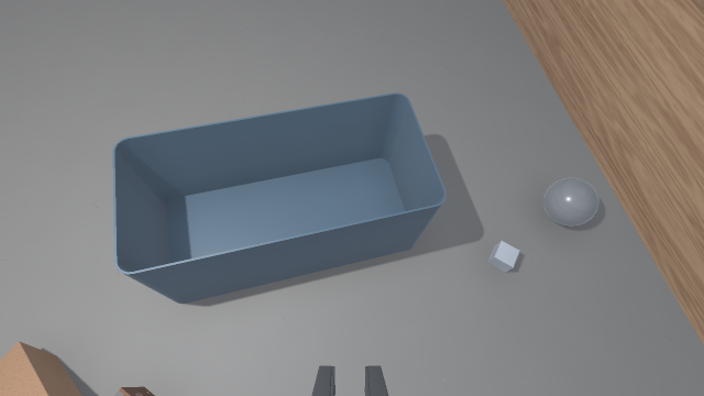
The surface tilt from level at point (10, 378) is 29°.
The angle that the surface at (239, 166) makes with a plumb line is 0°.
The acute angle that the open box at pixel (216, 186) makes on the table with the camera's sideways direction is 15°.
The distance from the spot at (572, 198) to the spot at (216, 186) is 16 in.
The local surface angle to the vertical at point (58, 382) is 0°.
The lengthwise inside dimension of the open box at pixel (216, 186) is 11 in.
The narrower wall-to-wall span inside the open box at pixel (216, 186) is 5 in.
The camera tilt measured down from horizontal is 65°.
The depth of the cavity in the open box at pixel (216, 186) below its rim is 5 in.
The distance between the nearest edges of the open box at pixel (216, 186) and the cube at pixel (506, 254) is 3 in.
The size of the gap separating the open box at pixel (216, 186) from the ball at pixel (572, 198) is 6 in.
